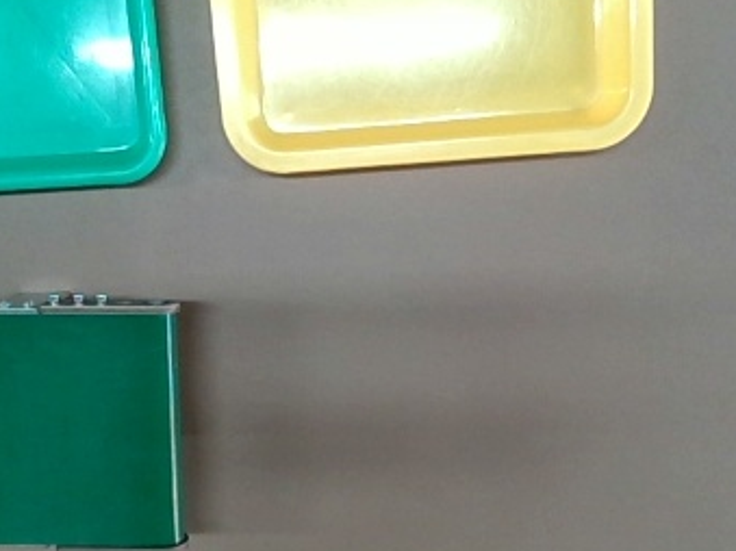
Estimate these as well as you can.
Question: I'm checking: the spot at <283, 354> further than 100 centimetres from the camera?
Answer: no

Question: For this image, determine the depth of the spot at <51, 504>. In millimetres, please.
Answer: 509 millimetres

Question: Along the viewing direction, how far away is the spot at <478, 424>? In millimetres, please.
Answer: 579 millimetres

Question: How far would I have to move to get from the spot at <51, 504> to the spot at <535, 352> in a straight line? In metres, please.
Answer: 0.33 metres

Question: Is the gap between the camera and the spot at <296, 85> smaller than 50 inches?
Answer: yes

